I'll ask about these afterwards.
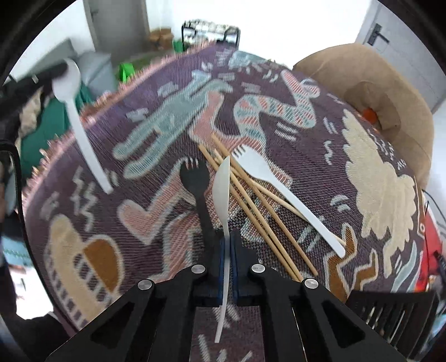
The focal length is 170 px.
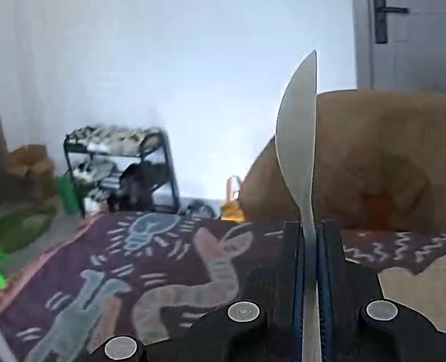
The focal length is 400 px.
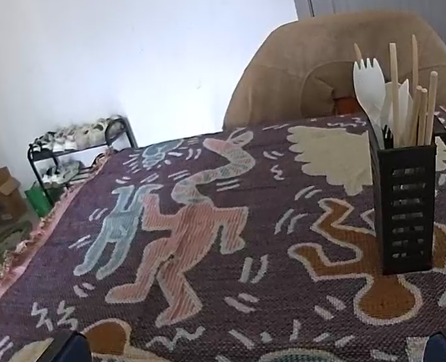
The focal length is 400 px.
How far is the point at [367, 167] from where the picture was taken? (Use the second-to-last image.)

68.9 centimeters, roughly.

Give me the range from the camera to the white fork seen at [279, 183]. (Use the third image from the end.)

About 18.1 centimeters from the camera.

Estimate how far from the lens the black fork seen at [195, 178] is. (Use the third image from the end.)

Estimated at 18.1 centimeters.

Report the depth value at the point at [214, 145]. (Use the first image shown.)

20.0 centimeters from the camera.

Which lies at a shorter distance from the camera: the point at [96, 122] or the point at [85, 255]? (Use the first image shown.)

Pretty sure it's the point at [85, 255].

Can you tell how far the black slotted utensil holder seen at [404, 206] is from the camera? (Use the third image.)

Looks like 29.2 centimeters.

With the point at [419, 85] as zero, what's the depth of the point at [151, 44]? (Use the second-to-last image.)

About 45.7 centimeters.

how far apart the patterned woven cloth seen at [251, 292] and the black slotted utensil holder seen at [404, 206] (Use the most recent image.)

~15.8 centimeters

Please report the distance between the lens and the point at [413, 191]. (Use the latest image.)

28.5 centimeters, roughly.

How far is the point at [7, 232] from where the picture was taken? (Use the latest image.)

245.9 centimeters, roughly.

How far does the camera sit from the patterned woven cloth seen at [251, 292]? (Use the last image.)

It's about 35.7 centimeters away.

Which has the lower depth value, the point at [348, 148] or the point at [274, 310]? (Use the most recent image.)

The point at [274, 310].

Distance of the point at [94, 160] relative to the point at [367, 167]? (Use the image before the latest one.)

Around 191.8 centimeters.

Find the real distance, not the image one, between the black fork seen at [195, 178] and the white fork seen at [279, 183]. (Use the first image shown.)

approx 9.1 centimeters

